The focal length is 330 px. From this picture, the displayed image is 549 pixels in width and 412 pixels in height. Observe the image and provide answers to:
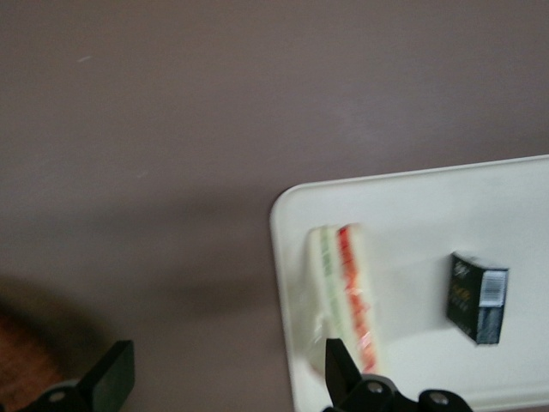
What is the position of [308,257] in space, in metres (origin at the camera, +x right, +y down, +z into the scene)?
(0.032, 0.047, 0.336)

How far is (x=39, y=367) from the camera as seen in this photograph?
312 mm

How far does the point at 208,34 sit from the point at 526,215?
14.40 inches

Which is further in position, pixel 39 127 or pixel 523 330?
pixel 523 330

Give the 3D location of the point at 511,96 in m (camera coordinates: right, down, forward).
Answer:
(0.232, -0.112, 0.326)

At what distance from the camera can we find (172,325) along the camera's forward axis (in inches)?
13.78

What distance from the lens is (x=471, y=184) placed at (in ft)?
1.09

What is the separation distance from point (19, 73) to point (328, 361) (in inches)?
14.99

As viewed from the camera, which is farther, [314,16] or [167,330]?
[167,330]

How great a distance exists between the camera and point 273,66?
1.056 feet

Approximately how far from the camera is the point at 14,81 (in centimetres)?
32.1

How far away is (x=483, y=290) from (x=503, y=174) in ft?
0.42

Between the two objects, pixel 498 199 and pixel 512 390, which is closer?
pixel 498 199

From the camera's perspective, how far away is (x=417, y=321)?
1.143 feet

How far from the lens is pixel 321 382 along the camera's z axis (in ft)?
1.17

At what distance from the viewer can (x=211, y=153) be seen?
33.1cm

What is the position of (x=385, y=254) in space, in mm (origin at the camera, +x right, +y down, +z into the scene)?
(111, 45, 340)

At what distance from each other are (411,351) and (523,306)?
12.7 cm

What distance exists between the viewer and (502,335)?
1.153 feet

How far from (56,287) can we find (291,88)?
0.31 metres

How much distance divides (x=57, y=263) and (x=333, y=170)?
0.979 ft
